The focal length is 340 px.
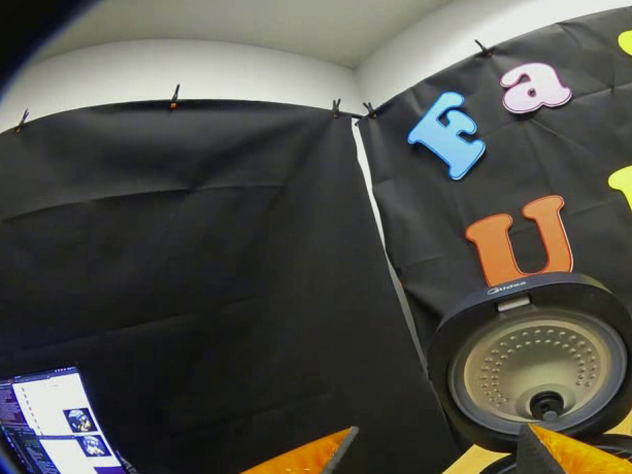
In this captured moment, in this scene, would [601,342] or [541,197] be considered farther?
[541,197]

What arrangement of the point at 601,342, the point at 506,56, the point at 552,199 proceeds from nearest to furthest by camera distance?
the point at 601,342 → the point at 552,199 → the point at 506,56

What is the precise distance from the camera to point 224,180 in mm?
952

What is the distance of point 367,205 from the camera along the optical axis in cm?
119.5

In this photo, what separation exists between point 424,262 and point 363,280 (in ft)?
0.695

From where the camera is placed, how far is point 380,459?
0.785m

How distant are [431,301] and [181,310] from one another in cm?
75.5

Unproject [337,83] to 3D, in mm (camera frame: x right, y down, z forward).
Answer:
(39, -1146, 1991)

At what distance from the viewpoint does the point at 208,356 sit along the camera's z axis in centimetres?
78.4

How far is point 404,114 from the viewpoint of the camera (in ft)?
3.870

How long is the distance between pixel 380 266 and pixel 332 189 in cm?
35.1

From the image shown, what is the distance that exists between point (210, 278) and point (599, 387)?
864mm

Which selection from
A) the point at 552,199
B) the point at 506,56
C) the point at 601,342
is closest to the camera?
the point at 601,342

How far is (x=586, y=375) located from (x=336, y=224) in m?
0.931

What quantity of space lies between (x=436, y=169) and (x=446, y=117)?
8.72 inches

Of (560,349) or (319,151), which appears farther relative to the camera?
(319,151)

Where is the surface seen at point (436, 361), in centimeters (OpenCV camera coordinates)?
(11.3, 13.8, 28.4)

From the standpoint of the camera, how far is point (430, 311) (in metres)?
1.000

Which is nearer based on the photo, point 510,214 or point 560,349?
point 560,349

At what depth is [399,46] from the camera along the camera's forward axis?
68.74 inches

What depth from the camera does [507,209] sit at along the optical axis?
816mm

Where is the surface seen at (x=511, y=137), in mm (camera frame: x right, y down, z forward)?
(552, -371, 834)

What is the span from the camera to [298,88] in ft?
5.955
